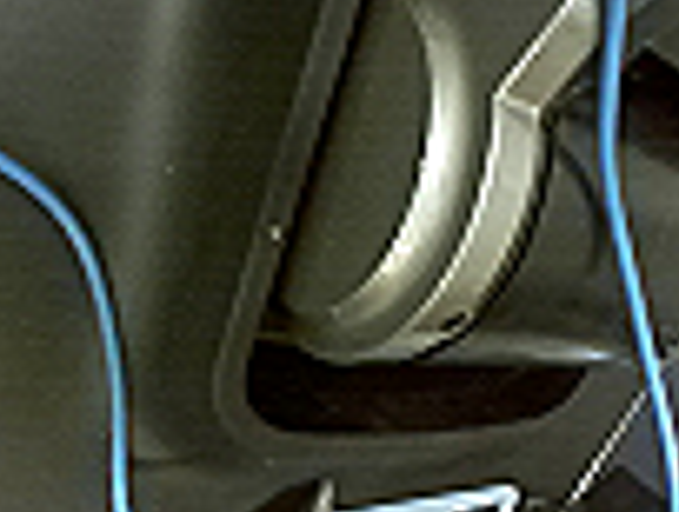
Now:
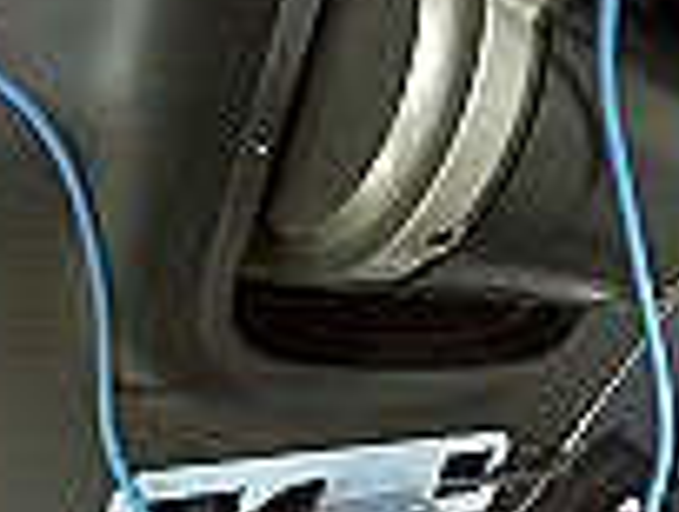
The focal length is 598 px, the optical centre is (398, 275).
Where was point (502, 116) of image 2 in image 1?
[511, 206]
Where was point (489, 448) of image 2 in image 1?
[497, 502]
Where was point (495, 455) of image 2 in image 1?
[503, 509]
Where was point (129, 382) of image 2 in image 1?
[143, 456]
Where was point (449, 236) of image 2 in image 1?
[462, 318]
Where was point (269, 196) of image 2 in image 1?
[282, 277]
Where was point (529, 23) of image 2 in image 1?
[535, 121]
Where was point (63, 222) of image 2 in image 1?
[80, 305]
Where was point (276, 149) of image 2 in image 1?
[289, 233]
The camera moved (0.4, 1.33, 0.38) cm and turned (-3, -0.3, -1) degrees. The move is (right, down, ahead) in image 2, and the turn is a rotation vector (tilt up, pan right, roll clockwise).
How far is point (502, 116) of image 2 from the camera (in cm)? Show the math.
Match in image 1: (511, 206)
Lens distortion: small
Without the rotation = (511, 206) rotated by (3, 0.3, 1) degrees = (517, 176)
Parallax in y = 176 − 116 = 60 px
Pixels from centre = 176 − 275 = -99 px
Depth = (focal length × move down − pixels from centre × move ahead) / parallax = (598 × 1.33 − (-99) × 0.38) / 60 = (795.34 − (-37.62)) / 60 = 832.96 / 60 = 13.9 cm
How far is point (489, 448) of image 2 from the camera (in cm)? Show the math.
Match in image 1: (497, 502)
Lens distortion: small
Without the rotation = (497, 502) rotated by (3, 0.3, 1) degrees = (495, 469)
Parallax in y = 469 − 448 = 21 px
Pixels from centre = 469 − 275 = 194 px
Depth = (focal length × move down − pixels from centre × move ahead) / parallax = (598 × 1.33 − 194 × 0.38) / 21 = (795.34 − 73.72) / 21 = 721.62 / 21 = 34.4 cm
